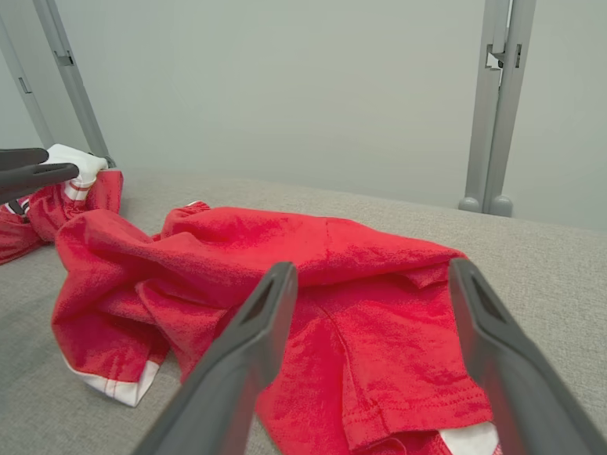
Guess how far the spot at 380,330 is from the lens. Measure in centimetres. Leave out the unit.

21.2

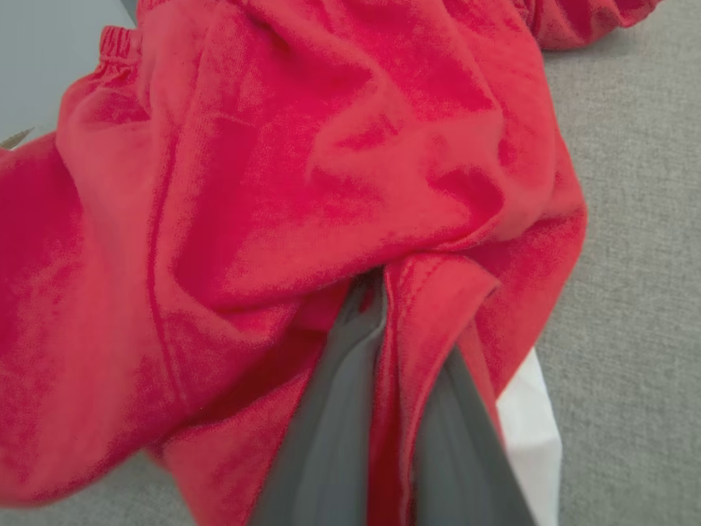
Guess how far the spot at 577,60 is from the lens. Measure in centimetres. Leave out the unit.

16.4

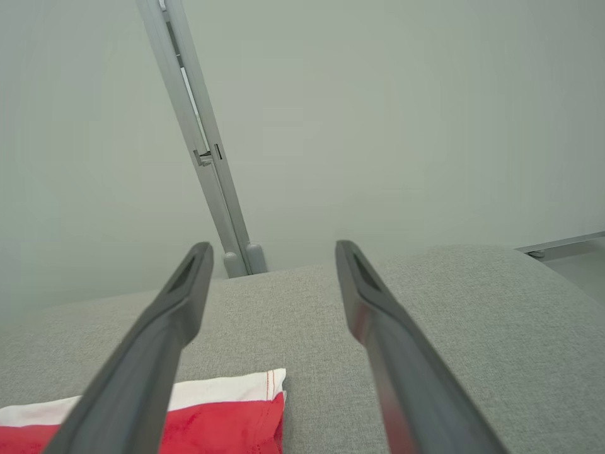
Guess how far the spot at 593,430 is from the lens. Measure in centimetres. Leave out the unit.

22.1

